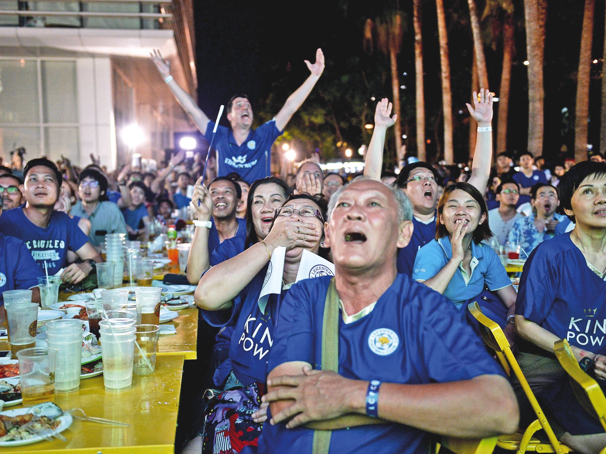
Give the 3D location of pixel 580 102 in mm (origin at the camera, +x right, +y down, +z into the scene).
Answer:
(7920, -3565, 15508)

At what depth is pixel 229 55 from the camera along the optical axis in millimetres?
10714

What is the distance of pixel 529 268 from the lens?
10.6 ft

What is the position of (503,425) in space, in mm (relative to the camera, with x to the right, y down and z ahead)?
(672, 664, 1812)

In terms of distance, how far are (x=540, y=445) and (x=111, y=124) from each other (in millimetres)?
18586

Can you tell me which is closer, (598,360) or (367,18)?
(598,360)

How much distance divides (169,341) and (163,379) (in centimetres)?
58

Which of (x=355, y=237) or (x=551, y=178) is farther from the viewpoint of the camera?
(x=551, y=178)

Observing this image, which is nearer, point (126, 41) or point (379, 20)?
point (126, 41)

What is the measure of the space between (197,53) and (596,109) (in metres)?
27.0

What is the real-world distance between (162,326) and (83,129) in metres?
17.5

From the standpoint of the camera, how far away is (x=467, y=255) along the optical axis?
3.93 meters

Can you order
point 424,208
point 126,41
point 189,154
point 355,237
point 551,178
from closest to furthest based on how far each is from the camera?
1. point 355,237
2. point 424,208
3. point 551,178
4. point 126,41
5. point 189,154

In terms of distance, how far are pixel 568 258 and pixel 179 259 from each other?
3.48 m

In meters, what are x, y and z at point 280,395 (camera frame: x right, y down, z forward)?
(-0.08, 0.62, 1.97)

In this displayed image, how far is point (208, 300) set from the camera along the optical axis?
2.84m

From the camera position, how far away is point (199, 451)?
9.04 feet

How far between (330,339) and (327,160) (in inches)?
1502

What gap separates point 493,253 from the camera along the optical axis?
3965 mm

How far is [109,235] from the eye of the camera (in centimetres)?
442

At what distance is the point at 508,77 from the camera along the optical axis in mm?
21561

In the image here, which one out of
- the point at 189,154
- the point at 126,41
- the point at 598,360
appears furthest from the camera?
the point at 189,154

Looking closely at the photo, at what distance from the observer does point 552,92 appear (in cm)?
2786
